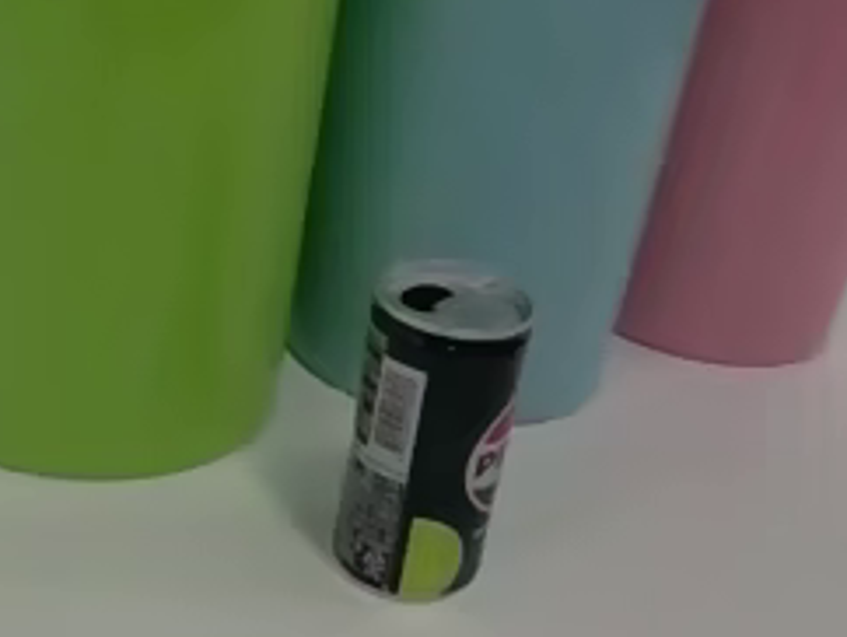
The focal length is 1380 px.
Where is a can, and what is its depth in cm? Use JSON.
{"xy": [432, 428], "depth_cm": 43.2}
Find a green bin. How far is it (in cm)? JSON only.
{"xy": [103, 113], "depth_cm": 42.9}
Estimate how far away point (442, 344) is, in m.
0.419
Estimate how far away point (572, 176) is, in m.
0.533
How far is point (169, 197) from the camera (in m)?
0.452
